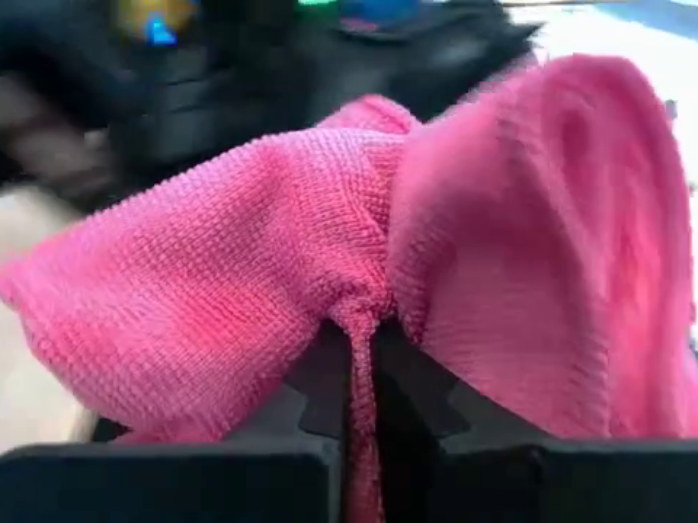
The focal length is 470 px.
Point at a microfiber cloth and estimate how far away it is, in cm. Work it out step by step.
Location: (486, 223)
Endpoints: (65, 382), (687, 234)
Size in pixels = √((687 − 65)² + (382 − 234)²) = 639 px
True size ≈ 12.7 cm
Depth = focal length × true size / size in pixels = 470 × 12.7 / 639 = 9.3 cm
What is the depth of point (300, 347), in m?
0.10
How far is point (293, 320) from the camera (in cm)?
9.8
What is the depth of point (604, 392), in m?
0.08
